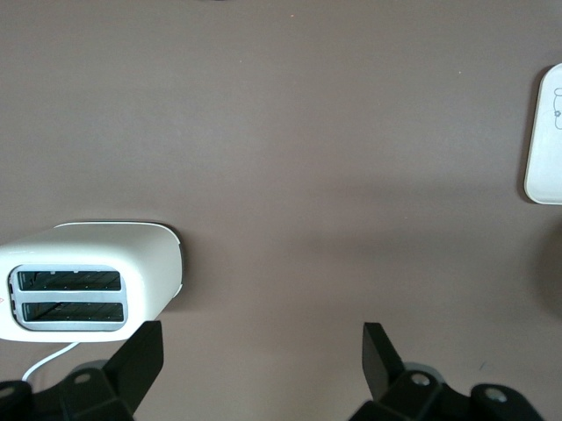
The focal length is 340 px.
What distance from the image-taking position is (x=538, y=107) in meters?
0.537

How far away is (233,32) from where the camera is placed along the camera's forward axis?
1.718 feet

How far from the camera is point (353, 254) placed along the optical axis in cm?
58.3

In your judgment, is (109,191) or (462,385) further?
(462,385)

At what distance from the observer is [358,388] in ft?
2.050

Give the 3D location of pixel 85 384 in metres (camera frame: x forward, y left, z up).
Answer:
(0.103, 0.061, -0.052)

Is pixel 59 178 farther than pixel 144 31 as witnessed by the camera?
Yes

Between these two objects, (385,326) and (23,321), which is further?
(385,326)

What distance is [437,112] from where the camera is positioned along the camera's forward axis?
0.545 m

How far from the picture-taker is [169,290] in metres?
0.516

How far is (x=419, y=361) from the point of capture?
24.26 inches

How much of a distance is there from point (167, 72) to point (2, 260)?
13.57 inches

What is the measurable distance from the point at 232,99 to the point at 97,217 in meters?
0.301

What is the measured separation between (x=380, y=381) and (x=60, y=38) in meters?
0.647

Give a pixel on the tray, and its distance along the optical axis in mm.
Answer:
(546, 141), 546 mm

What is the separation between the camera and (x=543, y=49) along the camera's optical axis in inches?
20.86

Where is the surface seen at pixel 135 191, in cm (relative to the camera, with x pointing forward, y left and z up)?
(56.4, 24.6, 3.8)

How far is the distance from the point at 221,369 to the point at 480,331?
473 mm
